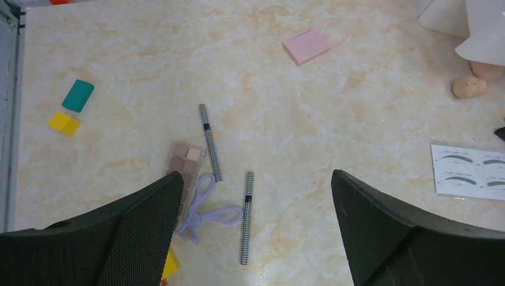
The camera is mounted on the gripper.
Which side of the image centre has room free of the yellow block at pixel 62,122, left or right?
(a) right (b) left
a
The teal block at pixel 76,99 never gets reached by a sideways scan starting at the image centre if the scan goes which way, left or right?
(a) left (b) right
b
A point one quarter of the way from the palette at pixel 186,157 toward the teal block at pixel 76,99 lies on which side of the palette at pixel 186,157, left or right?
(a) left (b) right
a
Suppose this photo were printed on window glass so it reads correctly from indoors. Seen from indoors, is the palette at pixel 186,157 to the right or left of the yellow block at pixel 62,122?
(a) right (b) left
a
